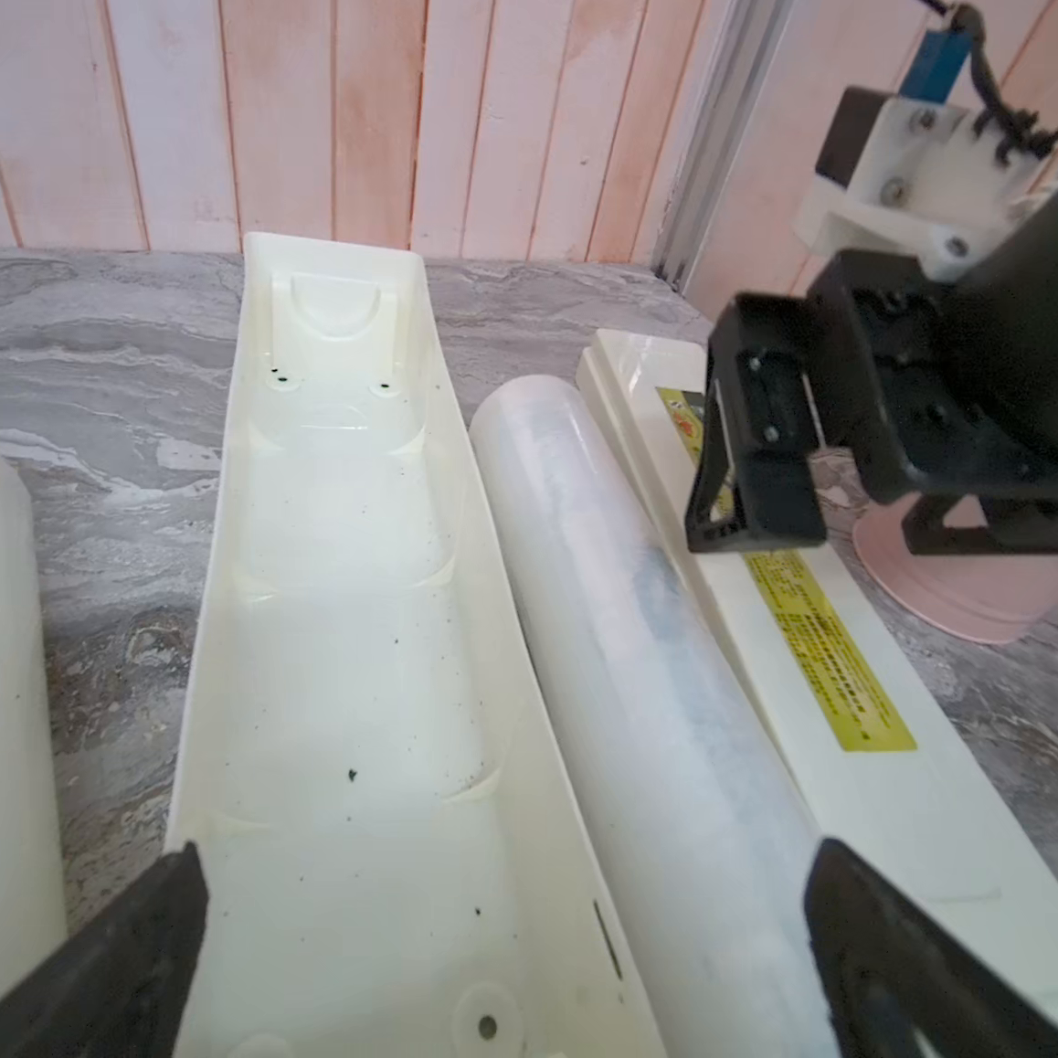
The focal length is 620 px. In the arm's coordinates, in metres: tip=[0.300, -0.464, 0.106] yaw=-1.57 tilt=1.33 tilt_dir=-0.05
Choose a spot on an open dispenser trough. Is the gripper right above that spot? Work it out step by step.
Open dispenser trough: pixel (343, 579)
Where the gripper would land: (429, 1029)
Offset right in the picture ≈ -0.046 m
Offset up in the picture ≈ 0.135 m
Picture right, in the arm's axes = (cos(yaw), sin(yaw)) = (cos(-1.57), sin(-1.57)) = (0.001, -1.000)
Picture up, in the arm's axes = (-sin(yaw), cos(yaw)) = (1.000, 0.001)
Move = offset right × picture right + offset up × picture up = -0.046 × (0.001, -1.000) + 0.135 × (1.000, 0.001) = (0.135, 0.046) m
Target = tip + move = (0.300, -0.464) + (0.135, 0.046) = (0.435, -0.418) m
Distance to move = √(0.135² + 0.046²) = 0.143 m
Lined up (within 0.02 m)? 0.143 ≥ 0.02, so no
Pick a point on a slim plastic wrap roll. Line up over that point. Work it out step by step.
Slim plastic wrap roll: pixel (638, 625)
Where the gripper would land: (429, 1029)
Offset right in the picture ≈ 0.052 m
Offset up in the picture ≈ 0.089 m
Picture right, in the arm's axes = (cos(yaw), sin(yaw)) = (cos(-1.57), sin(-1.57)) = (0.001, -1.000)
Picture up, in the arm's axes = (-sin(yaw), cos(yaw)) = (1.000, 0.001)
Move = offset right × picture right + offset up × picture up = 0.052 × (0.001, -1.000) + 0.089 × (1.000, 0.001) = (0.089, -0.052) m
Target = tip + move = (0.300, -0.464) + (0.089, -0.052) = (0.389, -0.516) m
Distance to move = √(0.089² + (-0.052)²) = 0.103 m
Lined up before the move (within 0.02 m)? 0.103 ≥ 0.02, so no
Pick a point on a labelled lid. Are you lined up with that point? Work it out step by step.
Labelled lid: pixel (828, 664)
Where the gripper would land: (429, 1029)
Offset right in the picture ≈ 0.134 m
Offset up in the picture ≈ 0.099 m
Picture right, in the arm's axes = (cos(yaw), sin(yaw)) = (cos(-1.57), sin(-1.57)) = (0.001, -1.000)
Picture up, in the arm's axes = (-sin(yaw), cos(yaw)) = (1.000, 0.001)
Move = offset right × picture right + offset up × picture up = 0.134 × (0.001, -1.000) + 0.099 × (1.000, 0.001) = (0.099, -0.134) m
Target = tip + move = (0.300, -0.464) + (0.099, -0.134) = (0.399, -0.598) m
Distance to move = √(0.099² + (-0.134)²) = 0.167 m
Lined up (within 0.02 m)? 0.167 ≥ 0.02, so no
